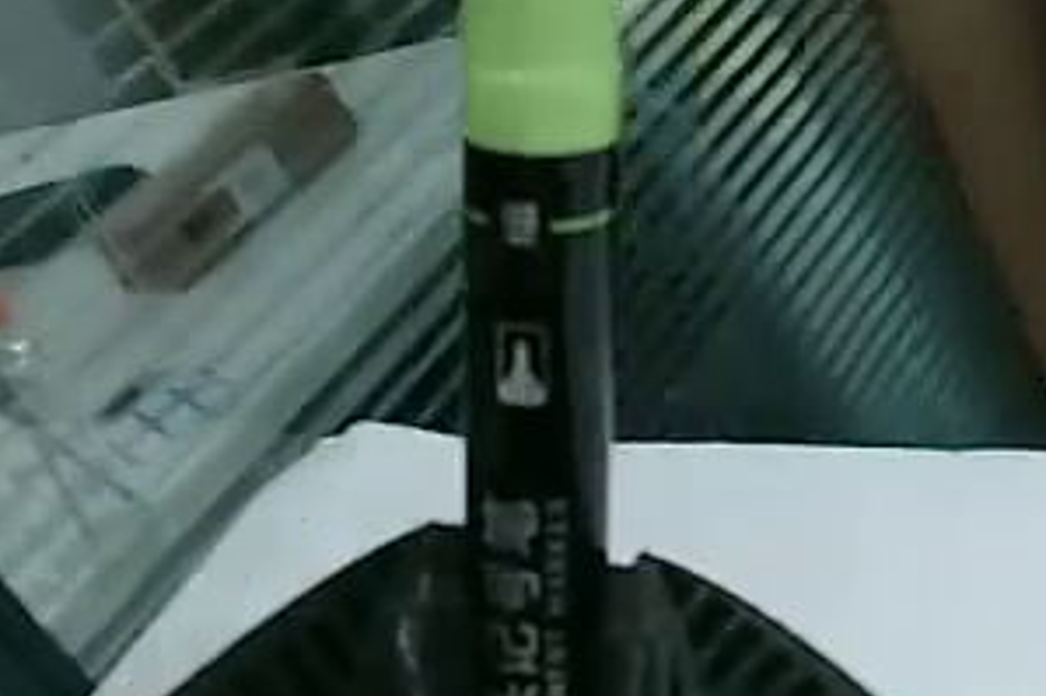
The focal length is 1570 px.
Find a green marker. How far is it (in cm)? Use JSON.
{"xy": [523, 505], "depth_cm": 13.0}
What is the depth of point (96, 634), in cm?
77.6
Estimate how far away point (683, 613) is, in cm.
12.5
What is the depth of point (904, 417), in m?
1.276
